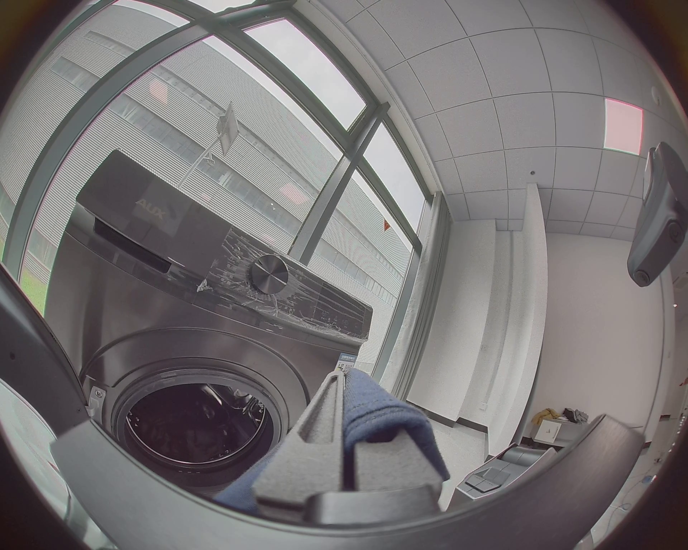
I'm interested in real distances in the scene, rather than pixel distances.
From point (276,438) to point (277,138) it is 140.4 cm.
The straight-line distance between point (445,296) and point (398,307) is 84.4 cm.
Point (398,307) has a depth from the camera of 208.1 cm.
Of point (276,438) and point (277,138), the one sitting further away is point (277,138).
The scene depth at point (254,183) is 93.1 cm.
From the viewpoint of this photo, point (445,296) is 237.7 cm away.
